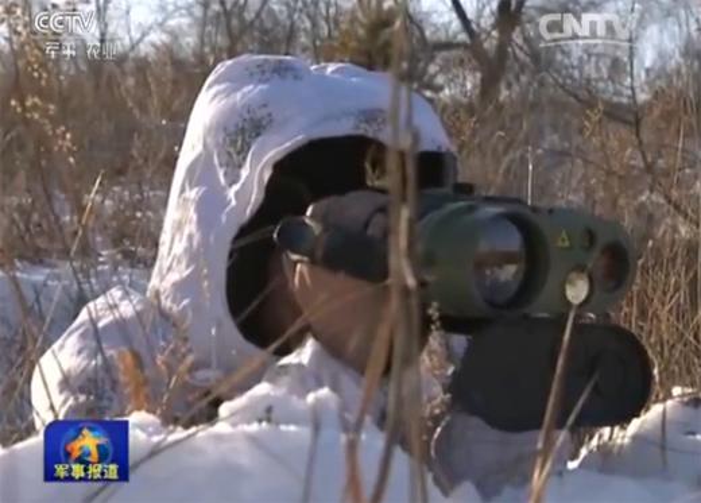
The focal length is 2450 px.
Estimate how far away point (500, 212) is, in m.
1.89
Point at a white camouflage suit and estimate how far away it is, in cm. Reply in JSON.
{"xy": [205, 233], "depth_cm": 242.1}
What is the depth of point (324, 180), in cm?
265.3
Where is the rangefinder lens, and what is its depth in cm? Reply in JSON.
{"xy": [499, 262], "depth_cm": 190.0}
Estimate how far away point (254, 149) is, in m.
2.44
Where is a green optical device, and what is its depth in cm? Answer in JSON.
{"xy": [485, 256], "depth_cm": 189.6}
